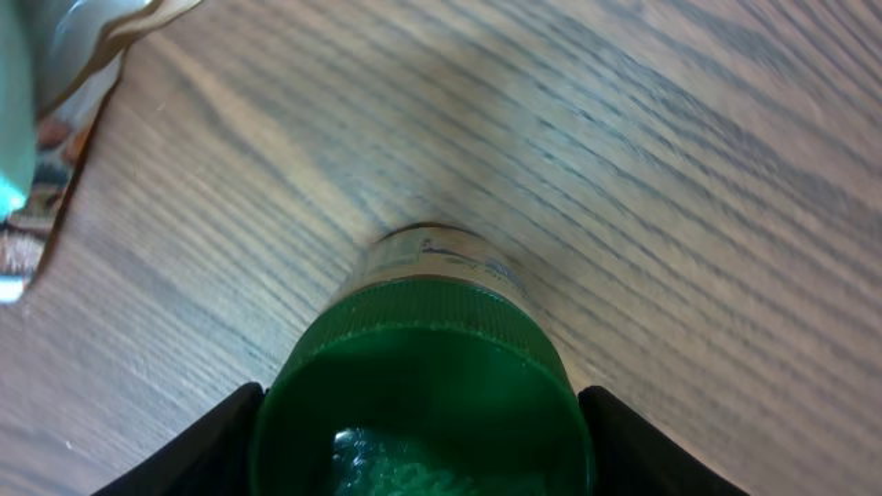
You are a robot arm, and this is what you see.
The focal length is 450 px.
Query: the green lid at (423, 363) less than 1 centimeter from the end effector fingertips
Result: Nope
